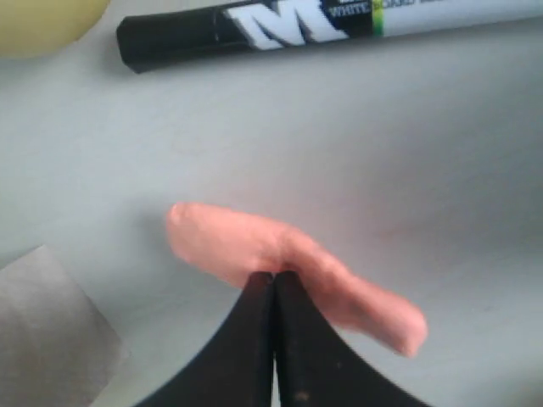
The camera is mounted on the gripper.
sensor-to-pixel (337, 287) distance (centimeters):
11.9
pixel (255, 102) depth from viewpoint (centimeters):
13.5
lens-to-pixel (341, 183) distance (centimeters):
13.7
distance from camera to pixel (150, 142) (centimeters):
14.9
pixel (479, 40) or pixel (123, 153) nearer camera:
pixel (479, 40)
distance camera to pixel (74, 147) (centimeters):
15.7
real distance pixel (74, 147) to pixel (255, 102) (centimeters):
7.3
